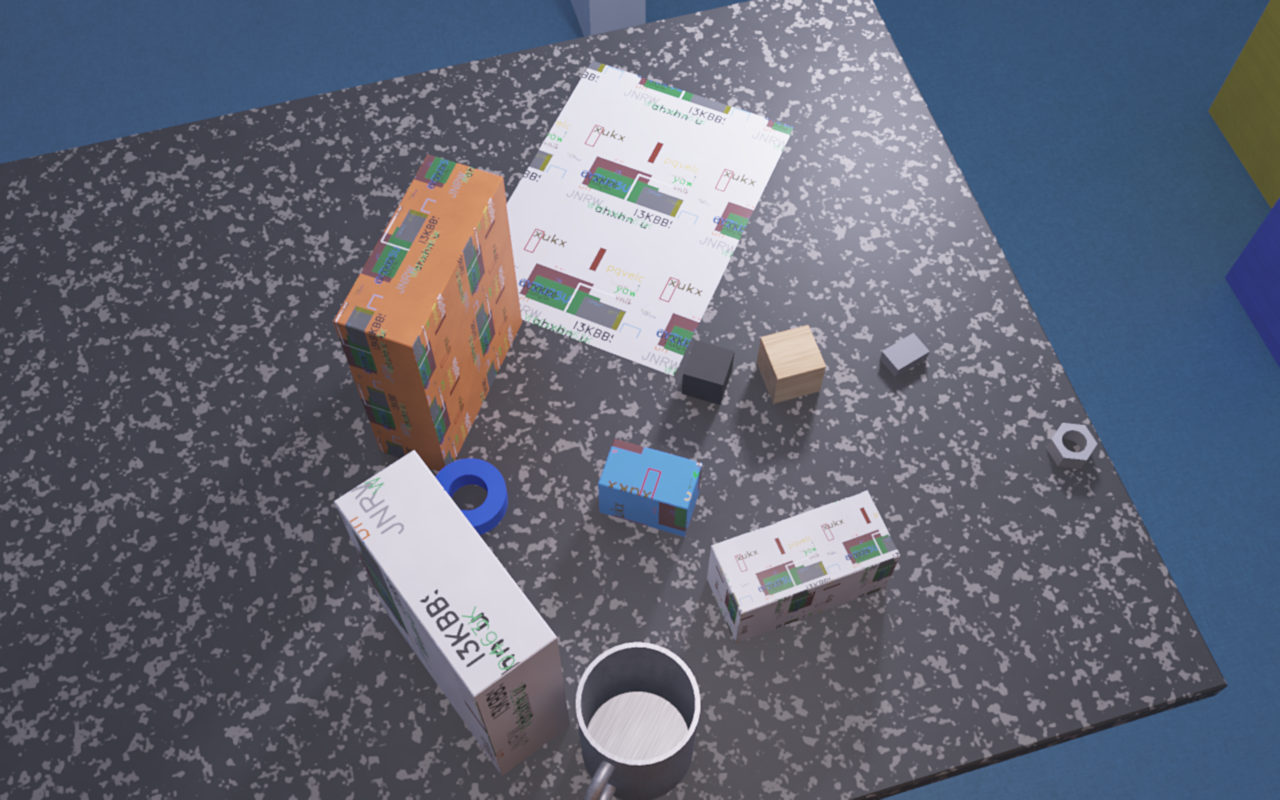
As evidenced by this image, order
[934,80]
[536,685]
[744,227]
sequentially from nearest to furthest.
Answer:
[536,685]
[744,227]
[934,80]

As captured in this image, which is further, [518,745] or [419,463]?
[518,745]

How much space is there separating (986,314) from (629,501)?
1.219 feet

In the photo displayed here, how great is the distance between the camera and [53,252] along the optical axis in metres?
1.206

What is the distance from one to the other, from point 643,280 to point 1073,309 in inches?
50.86

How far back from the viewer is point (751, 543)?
1.001 metres

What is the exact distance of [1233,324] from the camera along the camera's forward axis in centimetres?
225.0

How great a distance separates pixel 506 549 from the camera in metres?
1.070

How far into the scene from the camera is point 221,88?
2.487m

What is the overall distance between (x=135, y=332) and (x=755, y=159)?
57.8 cm

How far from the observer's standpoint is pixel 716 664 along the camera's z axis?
1.026m

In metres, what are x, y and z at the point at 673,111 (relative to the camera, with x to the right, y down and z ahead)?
(0.032, -0.276, 1.288)

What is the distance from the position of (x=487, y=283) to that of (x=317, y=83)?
1608 millimetres

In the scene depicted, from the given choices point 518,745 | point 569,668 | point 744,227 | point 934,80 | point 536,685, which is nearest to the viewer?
point 536,685

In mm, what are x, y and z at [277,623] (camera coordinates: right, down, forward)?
(-280, 173, 1040)

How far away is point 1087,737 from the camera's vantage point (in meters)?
1.914

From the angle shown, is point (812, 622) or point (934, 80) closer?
point (812, 622)

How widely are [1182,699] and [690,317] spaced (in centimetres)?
49.8

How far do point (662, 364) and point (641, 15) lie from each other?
147.9 cm

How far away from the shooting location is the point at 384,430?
1.069 m

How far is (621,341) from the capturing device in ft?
3.819

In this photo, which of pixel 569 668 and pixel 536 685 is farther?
pixel 569 668

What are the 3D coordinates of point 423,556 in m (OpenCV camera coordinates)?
(-0.137, 0.099, 0.852)
